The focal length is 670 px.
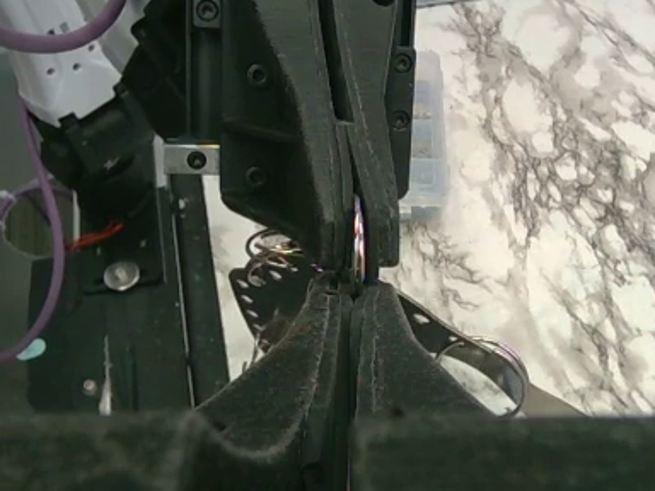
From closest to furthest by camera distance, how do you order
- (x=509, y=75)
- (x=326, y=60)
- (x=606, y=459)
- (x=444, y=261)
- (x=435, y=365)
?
1. (x=606, y=459)
2. (x=435, y=365)
3. (x=326, y=60)
4. (x=444, y=261)
5. (x=509, y=75)

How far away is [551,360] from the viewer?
0.55 meters

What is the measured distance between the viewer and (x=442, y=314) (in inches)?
22.80

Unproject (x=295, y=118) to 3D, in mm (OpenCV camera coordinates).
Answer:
(-7, -30, 155)

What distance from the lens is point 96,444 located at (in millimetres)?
34

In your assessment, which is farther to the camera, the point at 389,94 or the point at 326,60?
the point at 389,94

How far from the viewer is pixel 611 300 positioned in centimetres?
57.8

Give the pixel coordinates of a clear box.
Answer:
(427, 145)

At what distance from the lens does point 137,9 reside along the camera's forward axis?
0.32 meters

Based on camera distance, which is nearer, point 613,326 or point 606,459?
point 606,459

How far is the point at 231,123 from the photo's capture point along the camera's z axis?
0.19 meters

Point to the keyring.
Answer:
[359,236]

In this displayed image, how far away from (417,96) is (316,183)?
1.865ft

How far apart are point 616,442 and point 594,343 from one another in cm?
57.1

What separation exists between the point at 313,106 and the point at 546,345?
0.46m

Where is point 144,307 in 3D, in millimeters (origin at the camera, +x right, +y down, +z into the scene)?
(-156, 53, 595)

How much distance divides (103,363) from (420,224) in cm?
30.1

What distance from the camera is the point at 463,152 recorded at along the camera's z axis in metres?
0.68

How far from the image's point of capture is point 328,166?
0.484 ft
